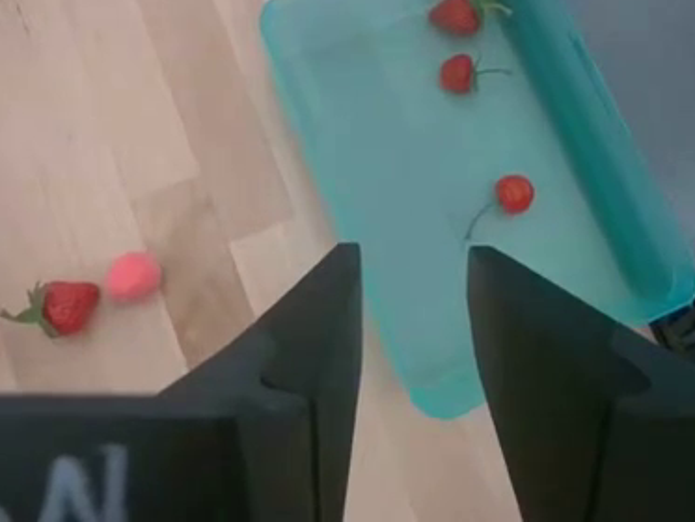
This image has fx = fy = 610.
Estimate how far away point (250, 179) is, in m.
0.393
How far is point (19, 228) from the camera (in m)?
0.366
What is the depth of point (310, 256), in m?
0.386
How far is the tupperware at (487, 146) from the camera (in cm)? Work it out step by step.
Real span ≈ 19.1 cm
Endpoints: (332, 222), (606, 90)
Span in pixels = √((606 - 332)² + (222 - 90)²) = 304 px
Depth = focal length · real span / span in pixels = 610 · 19.1 / 304 = 38.3 cm
